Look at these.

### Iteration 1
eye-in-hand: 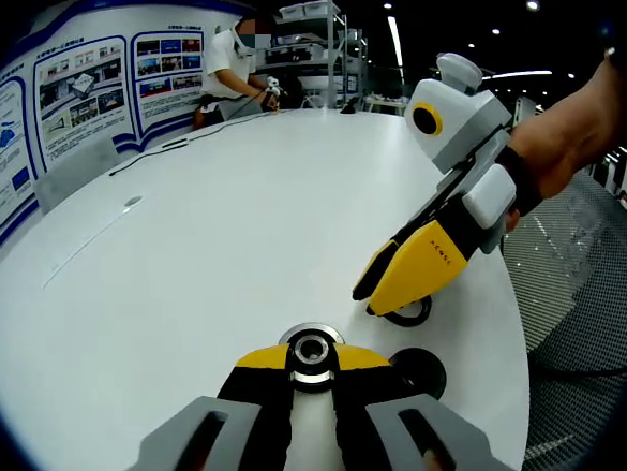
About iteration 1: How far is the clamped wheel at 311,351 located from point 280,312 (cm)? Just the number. 5

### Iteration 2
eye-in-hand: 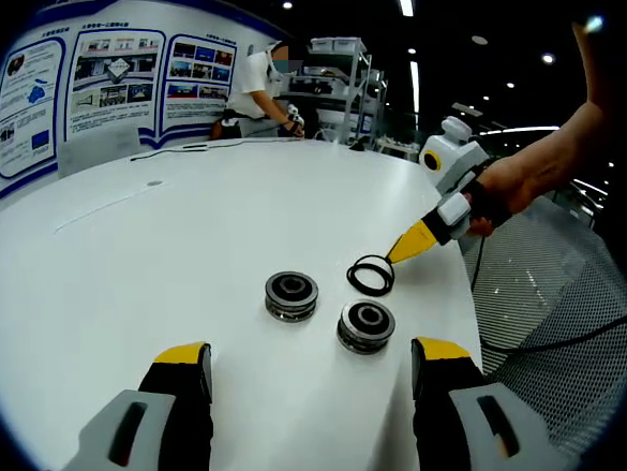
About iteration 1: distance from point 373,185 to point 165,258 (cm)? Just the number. 31
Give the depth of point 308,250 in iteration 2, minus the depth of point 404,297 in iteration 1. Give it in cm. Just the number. 16
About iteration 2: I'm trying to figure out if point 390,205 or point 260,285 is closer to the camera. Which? point 260,285
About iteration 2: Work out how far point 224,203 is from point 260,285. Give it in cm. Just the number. 20
